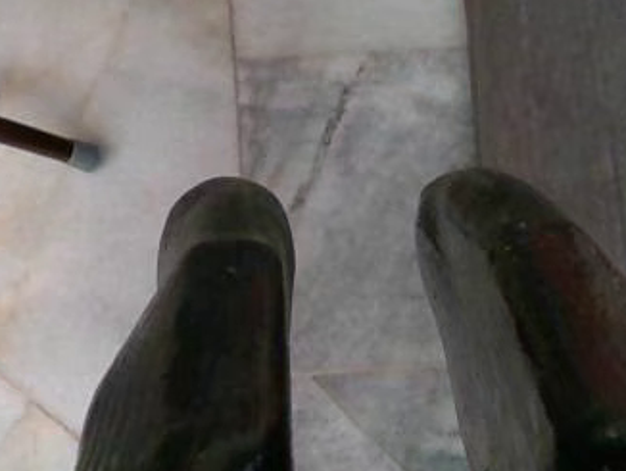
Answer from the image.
Tell me the distance from the viewpoint to the surface at [373, 368]. Use cm. Leave out the unit. 66.1
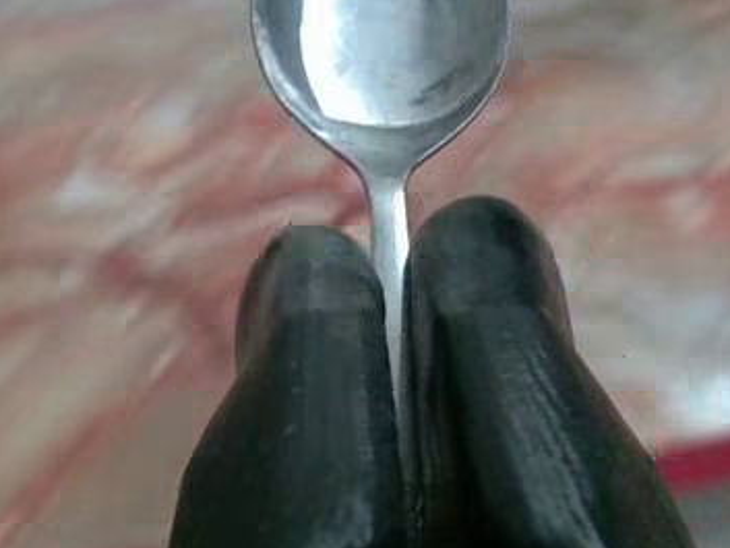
Tell me the distance from the viewpoint to the surface at [123, 431]. Use cm. Leave out the unit. 25.0
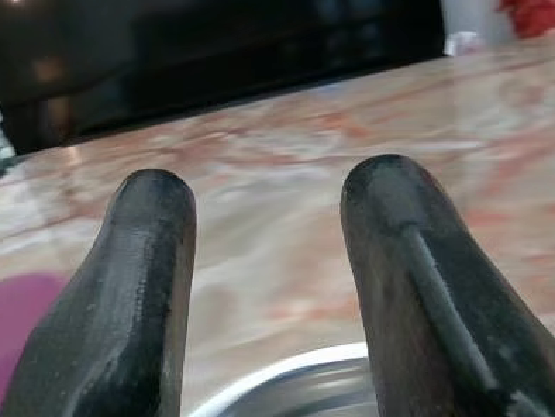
Tell me the distance from the viewpoint to the surface at [71, 165]. Use cm. Leave out the unit. 77.2
